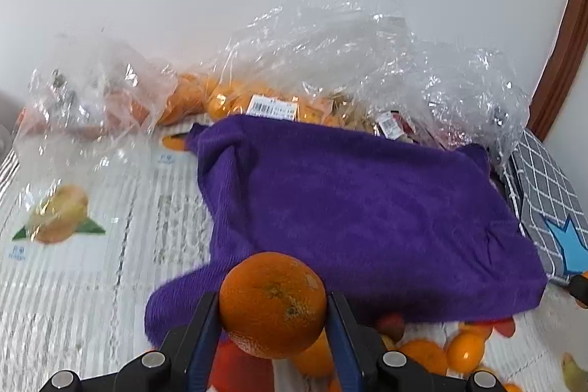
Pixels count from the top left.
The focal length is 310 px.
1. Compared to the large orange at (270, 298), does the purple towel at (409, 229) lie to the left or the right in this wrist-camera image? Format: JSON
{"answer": "right"}
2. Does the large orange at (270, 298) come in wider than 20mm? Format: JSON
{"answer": true}
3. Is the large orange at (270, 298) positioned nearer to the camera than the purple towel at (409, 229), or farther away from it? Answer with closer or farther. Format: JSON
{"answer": "closer"}
